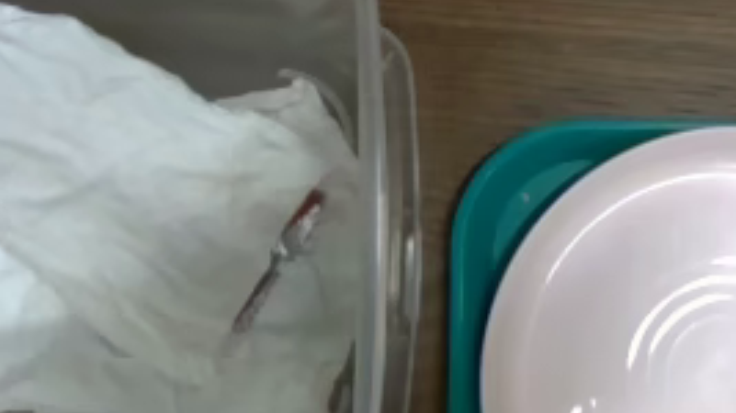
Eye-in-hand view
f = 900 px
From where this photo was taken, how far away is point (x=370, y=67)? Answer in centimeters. 24.6
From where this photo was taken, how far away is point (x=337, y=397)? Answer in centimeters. 33.5
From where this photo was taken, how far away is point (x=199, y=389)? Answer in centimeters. 33.5
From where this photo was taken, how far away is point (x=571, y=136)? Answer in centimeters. 32.5
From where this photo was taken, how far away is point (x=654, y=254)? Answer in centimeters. 32.5
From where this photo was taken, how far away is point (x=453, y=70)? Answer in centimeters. 34.9
